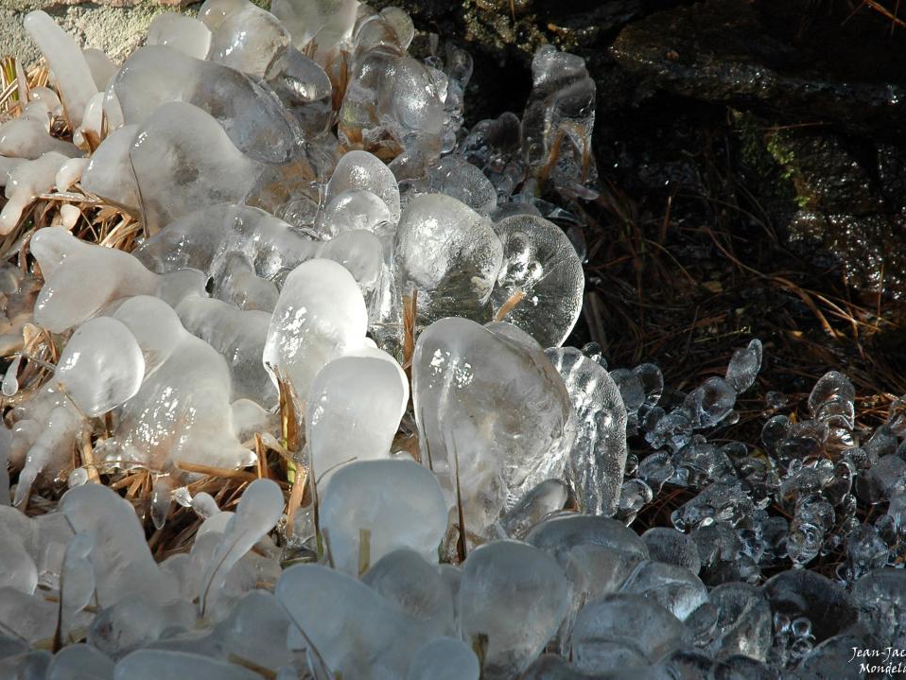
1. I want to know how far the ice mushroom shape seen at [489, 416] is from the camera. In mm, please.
roughly 533 mm
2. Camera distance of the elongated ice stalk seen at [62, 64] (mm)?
roughly 719 mm
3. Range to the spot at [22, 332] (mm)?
roughly 657 mm
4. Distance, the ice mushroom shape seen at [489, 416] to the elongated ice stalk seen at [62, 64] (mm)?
roughly 320 mm
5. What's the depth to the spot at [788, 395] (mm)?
roughly 718 mm
